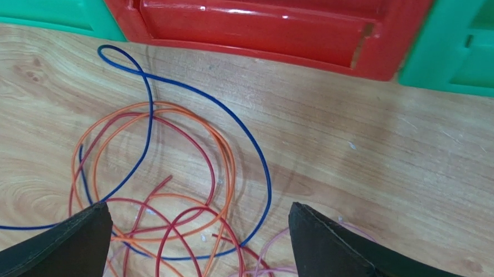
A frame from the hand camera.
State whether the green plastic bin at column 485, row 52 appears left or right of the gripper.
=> right
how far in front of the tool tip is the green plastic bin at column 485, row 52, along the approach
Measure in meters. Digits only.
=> 0.020
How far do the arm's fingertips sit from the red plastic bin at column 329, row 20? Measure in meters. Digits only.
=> 0.088
